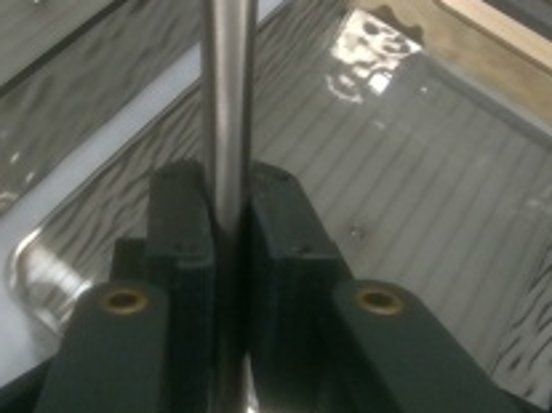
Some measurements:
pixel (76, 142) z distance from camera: 24 centimeters.
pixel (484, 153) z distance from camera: 32 centimeters.
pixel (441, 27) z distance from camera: 32 centimeters.
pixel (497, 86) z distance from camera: 33 centimeters.
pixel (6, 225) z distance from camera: 22 centimeters.
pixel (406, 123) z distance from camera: 31 centimeters.
